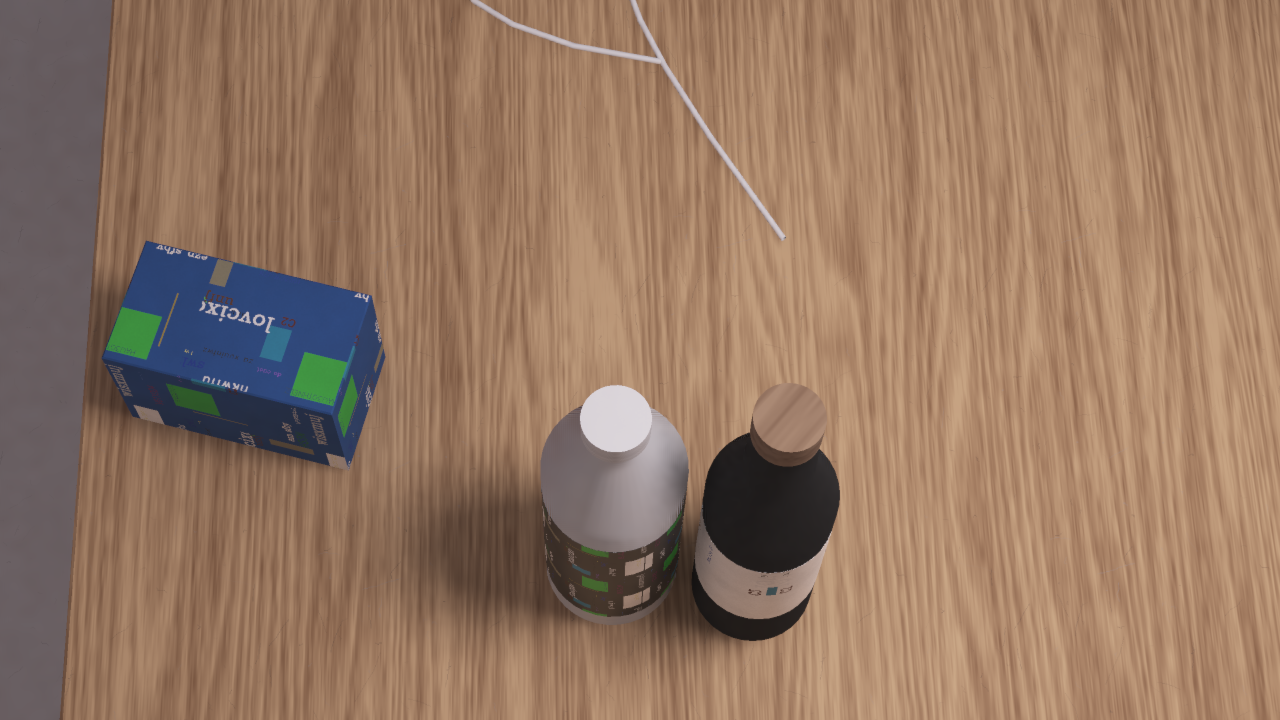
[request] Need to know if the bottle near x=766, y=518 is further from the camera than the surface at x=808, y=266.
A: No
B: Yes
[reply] A
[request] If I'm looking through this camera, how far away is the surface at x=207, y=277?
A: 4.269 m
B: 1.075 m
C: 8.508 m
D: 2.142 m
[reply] B
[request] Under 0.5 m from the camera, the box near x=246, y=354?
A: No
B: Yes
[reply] A
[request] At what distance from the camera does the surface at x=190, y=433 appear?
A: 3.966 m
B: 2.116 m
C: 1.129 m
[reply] C
